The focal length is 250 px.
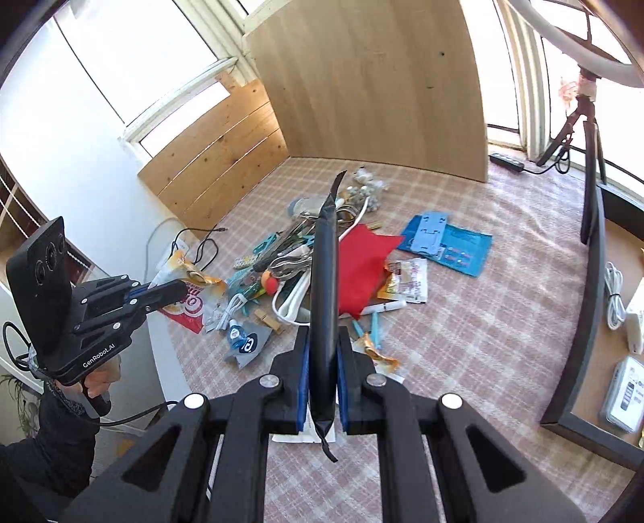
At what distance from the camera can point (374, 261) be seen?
26.7cm

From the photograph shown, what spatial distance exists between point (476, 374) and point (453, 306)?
81 millimetres

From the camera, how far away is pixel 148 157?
0.52 metres

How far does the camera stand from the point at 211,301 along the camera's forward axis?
8.03 inches

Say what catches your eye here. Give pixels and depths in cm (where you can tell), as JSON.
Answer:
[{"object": "dark-rimmed tray", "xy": [590, 290]}, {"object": "black pouch", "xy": [324, 274], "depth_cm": 10.9}]

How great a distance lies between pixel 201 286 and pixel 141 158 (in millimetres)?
569

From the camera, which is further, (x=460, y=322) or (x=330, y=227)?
(x=460, y=322)

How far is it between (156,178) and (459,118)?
684mm

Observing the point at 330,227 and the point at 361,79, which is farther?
the point at 361,79

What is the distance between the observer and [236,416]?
58mm

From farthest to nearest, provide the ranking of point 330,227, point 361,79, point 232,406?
1. point 361,79
2. point 330,227
3. point 232,406

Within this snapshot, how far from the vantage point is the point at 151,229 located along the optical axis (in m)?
0.56

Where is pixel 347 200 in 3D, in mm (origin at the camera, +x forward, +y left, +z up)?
(362, -37, 101)

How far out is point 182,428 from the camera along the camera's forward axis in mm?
50

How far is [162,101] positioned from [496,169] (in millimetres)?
808

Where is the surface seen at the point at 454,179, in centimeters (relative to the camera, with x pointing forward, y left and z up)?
(34.8, -21.5, 14.6)

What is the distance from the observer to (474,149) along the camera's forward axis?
291mm

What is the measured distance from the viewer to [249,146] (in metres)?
0.62
